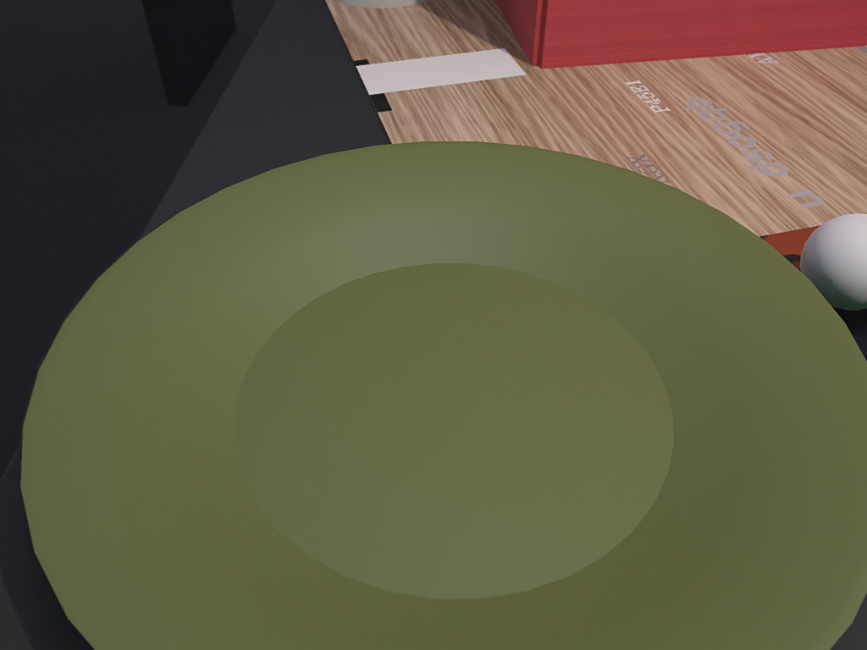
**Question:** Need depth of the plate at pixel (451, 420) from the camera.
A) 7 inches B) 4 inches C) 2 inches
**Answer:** A) 7 inches

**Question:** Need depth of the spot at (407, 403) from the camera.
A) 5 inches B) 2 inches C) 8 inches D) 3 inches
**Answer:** C) 8 inches

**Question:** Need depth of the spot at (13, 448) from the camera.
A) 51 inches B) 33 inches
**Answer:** A) 51 inches

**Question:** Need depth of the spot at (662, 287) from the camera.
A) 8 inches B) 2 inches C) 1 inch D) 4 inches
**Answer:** A) 8 inches

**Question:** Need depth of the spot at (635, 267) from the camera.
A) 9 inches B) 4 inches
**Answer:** A) 9 inches

